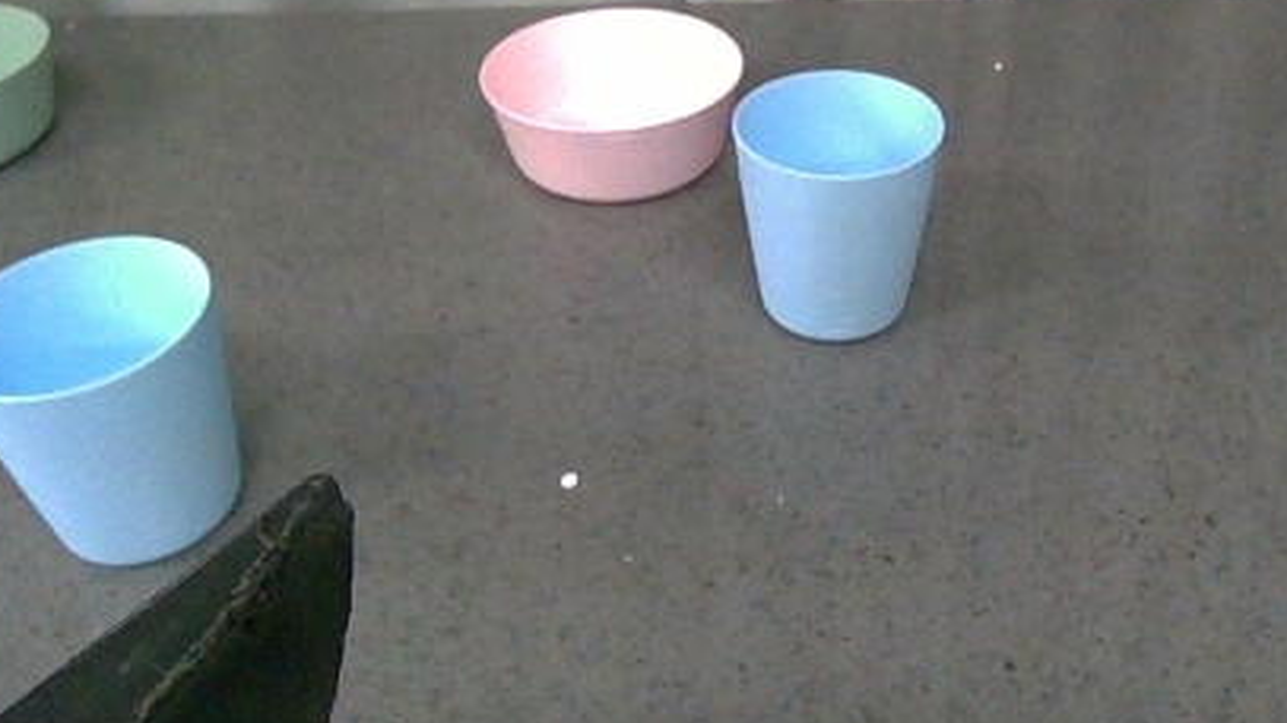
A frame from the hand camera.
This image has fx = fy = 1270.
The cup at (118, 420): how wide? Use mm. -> 70 mm.
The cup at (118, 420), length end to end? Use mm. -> 102 mm.
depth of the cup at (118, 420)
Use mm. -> 357 mm.
